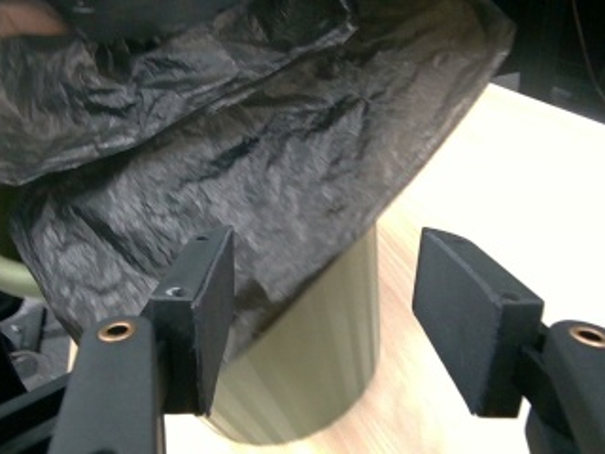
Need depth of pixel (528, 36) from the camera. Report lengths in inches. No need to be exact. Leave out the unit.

55

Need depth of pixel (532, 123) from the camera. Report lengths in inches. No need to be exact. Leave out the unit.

19

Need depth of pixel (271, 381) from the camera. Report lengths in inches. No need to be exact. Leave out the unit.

9

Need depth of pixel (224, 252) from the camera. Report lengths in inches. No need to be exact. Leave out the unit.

4

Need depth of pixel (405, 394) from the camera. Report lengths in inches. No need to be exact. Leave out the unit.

11

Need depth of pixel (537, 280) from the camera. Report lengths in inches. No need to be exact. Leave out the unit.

13

